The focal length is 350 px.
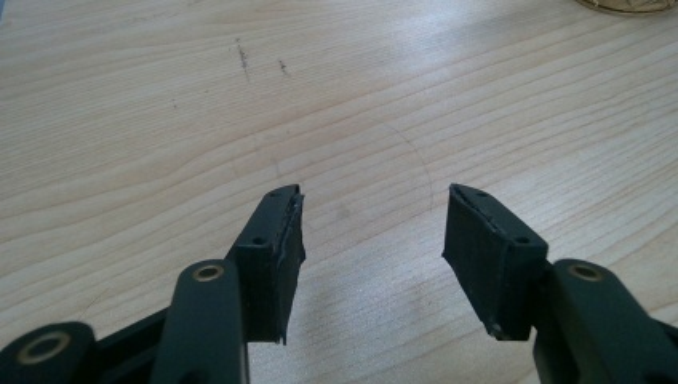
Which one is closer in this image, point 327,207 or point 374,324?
point 374,324

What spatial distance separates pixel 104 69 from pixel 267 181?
0.463ft

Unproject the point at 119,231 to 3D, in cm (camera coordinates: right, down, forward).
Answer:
(-9.9, 1.7, 15.4)

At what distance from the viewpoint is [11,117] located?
19.6 centimetres

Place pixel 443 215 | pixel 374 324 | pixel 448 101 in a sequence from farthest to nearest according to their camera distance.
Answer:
pixel 448 101 → pixel 443 215 → pixel 374 324

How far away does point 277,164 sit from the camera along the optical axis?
0.548 ft

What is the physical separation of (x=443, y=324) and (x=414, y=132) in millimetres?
90

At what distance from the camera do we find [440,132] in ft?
0.558

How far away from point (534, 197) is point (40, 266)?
215 millimetres

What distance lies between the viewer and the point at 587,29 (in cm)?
20.2

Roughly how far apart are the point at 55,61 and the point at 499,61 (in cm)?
27.3

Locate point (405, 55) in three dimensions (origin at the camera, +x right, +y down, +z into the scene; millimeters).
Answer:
(38, -79, 200)

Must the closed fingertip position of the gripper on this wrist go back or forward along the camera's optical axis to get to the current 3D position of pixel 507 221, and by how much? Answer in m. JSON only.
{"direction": "back", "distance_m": 0.035}

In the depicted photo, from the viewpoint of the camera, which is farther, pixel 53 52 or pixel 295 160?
pixel 53 52

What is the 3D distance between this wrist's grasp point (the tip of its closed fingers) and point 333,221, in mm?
38

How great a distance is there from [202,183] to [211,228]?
2.5 cm

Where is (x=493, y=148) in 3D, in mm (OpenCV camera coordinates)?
(73, -21, 163)

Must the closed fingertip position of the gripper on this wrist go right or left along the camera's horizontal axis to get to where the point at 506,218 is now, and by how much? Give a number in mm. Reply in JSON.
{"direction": "right", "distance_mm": 29}

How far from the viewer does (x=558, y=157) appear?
0.519ft

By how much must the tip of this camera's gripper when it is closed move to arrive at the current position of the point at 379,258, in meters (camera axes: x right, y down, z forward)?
(0.007, 0.019, 0.026)

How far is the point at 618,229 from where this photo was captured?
139 millimetres

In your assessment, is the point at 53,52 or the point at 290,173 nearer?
the point at 290,173

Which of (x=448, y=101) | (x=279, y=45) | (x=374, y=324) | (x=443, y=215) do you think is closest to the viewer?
(x=374, y=324)

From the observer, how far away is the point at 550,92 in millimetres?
179

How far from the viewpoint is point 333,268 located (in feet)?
0.455

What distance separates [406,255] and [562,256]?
60mm

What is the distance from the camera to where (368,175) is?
16.0 cm
